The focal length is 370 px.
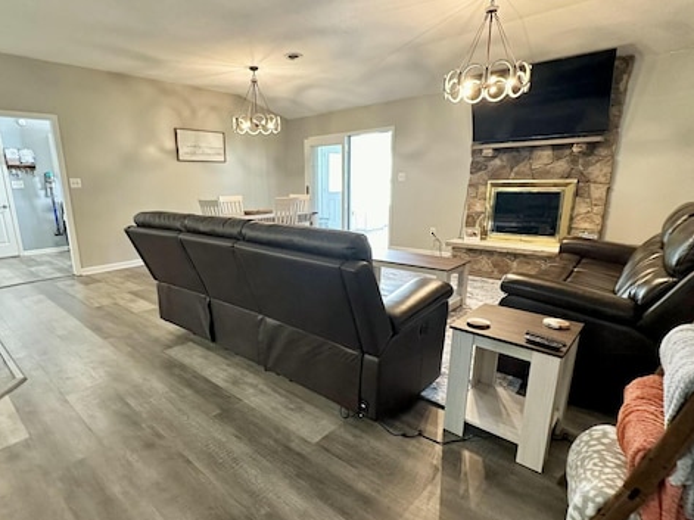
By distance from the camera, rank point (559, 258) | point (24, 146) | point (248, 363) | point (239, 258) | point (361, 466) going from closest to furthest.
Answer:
1. point (361, 466)
2. point (239, 258)
3. point (248, 363)
4. point (559, 258)
5. point (24, 146)

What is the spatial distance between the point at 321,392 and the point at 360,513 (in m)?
0.68

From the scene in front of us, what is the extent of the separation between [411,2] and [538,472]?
11.7 ft

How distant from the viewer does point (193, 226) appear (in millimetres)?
2227

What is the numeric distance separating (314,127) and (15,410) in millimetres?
6240

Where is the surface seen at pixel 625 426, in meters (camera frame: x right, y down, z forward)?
(0.88, 0.54, 1.28)

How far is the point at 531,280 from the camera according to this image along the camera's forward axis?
2.25 metres

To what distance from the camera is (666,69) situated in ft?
13.6

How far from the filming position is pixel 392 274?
4.76 metres

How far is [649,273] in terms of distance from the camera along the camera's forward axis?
2.26 meters

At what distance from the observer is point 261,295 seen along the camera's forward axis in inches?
81.4

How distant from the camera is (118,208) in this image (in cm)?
499

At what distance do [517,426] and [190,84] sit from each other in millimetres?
6048

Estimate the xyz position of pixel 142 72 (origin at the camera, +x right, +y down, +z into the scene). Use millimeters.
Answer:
(-2849, -2568, 4794)

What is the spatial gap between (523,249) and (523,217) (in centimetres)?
56

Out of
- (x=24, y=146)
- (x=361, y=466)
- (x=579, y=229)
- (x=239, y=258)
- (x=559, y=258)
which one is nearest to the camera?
(x=361, y=466)

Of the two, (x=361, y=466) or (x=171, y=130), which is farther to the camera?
(x=171, y=130)

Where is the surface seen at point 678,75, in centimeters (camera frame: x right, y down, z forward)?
(322, -181, 410)

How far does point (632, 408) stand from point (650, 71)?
14.2 ft

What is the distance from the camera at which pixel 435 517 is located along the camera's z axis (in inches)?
54.2

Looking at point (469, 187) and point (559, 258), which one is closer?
point (559, 258)

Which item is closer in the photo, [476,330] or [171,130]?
[476,330]

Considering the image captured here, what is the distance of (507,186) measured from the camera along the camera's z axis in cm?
502
